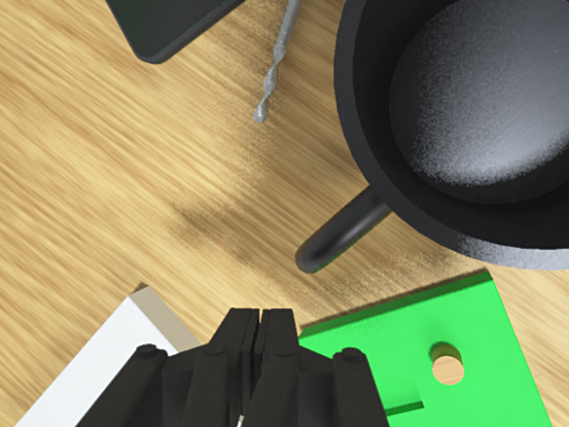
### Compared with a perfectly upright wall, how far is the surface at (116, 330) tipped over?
90°

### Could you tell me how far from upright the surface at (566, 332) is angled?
90°

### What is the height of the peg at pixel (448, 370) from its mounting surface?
1 centimeter

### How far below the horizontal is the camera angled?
71°

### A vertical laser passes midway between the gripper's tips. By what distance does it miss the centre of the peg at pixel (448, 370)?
6 centimeters

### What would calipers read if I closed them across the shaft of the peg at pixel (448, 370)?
1 centimeter

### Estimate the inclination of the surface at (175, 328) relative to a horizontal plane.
90°

